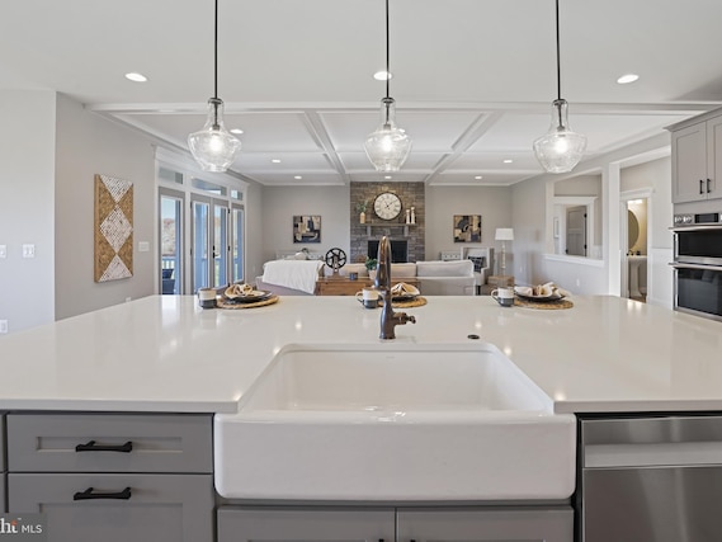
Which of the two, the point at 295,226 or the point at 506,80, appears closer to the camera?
the point at 506,80

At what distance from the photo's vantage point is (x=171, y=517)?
0.85 m

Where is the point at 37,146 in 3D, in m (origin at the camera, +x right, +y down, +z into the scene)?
(-2.93, -1.13, 3.82)

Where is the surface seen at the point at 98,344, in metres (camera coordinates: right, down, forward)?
(-0.81, 0.23, 1.30)

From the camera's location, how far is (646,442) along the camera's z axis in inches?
32.4

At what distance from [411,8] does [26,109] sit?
11.9ft

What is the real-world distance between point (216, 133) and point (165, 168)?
162 inches

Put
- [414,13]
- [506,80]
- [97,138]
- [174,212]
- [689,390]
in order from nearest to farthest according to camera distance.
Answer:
[689,390], [414,13], [506,80], [97,138], [174,212]

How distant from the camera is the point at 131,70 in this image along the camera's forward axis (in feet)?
11.0

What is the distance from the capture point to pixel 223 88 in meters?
3.68

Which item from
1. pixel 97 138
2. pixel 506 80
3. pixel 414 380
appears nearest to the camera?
pixel 414 380

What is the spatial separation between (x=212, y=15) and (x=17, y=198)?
8.91ft

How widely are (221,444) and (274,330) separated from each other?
0.68 metres

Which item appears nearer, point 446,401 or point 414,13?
point 446,401

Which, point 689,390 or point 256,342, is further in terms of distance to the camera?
point 256,342

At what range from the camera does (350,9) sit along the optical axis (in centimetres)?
245

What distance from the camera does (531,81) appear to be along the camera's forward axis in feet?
11.5

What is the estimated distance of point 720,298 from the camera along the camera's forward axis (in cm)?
340

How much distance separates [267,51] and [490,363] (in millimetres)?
2732

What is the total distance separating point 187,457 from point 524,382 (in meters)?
0.76

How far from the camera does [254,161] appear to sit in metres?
7.22

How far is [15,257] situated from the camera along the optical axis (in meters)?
3.83

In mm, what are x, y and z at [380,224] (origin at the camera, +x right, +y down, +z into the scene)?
(443, -1081, 9621)
